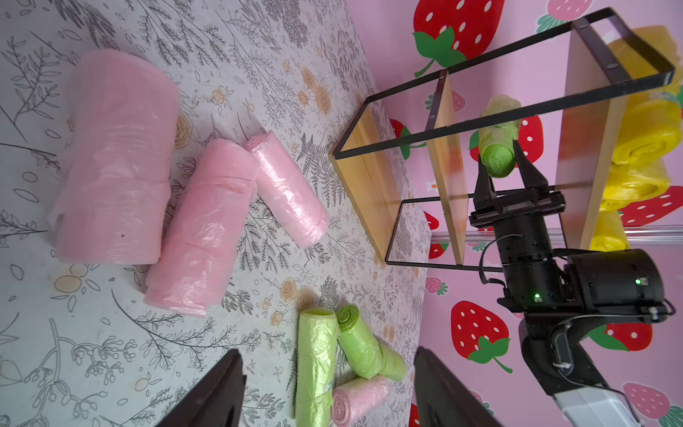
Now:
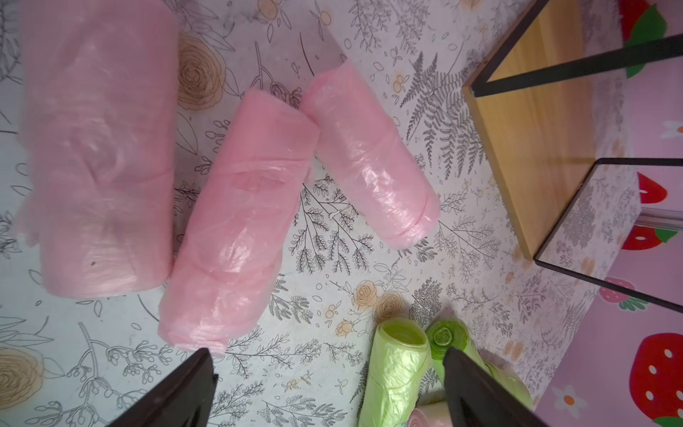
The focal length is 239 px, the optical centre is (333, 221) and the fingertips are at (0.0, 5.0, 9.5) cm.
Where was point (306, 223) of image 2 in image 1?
[245, 232]
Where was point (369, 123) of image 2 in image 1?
[286, 165]
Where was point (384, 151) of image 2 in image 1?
[296, 180]
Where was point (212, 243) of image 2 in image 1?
[203, 227]
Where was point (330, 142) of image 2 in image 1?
[265, 173]
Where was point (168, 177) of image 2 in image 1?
[166, 185]
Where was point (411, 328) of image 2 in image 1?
[323, 310]
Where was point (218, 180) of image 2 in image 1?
[200, 189]
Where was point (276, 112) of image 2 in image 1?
[237, 151]
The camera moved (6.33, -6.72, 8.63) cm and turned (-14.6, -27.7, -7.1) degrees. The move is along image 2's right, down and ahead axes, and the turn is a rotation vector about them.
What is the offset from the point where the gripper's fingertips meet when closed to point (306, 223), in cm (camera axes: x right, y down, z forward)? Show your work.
Match in image 1: (245, 232)
Lens distortion: small
Corrected for the turn = (245, 232) rotated by (14.6, 27.7, 7.1) degrees = (367, 167)
Disparity in x = 367 - 306 = 61 px
Pixels from centre = 367 - 333 = 34 px
Depth = (focal length × move right - pixels from centre × move ahead) / disparity = (239 × 6.33 - 34 × 8.63) / 61 = (1512.87 - 293.42) / 61 = 1219.45 / 61 = 20.0 cm
Right of the camera = (x - centre x) × depth / focal length = (306 - 333) × 20.0 / 239 = -2.3 cm
Down from the camera = (y - centre y) × depth / focal length = (223 - 221) × 20.0 / 239 = 0.2 cm
Offset = (right, down, depth) - fingertips = (-2.3, 0.2, 20.0) - (0.0, 5.0, 9.5) = (-2.3, -4.8, 10.5) cm
Between the fingers? no
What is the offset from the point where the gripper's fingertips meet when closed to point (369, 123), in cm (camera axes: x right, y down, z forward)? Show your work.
Match in image 1: (286, 165)
Lens distortion: small
Corrected for the turn = (286, 165) rotated by (14.6, 27.7, 7.1) degrees = (419, 92)
Disparity in x = 419 - 369 = 50 px
Pixels from centre = 419 - 333 = 86 px
Depth = (focal length × move right - pixels from centre × move ahead) / disparity = (239 × 6.33 - 86 × 8.63) / 50 = (1512.87 - 742.18) / 50 = 770.69 / 50 = 15.4 cm
Right of the camera ≈ 2.3 cm
Down from the camera ≈ -5.9 cm
Offset = (right, down, depth) - fingertips = (2.3, -5.9, 15.4) - (0.0, 5.0, 9.5) = (2.3, -10.9, 5.9) cm
Between the fingers? no
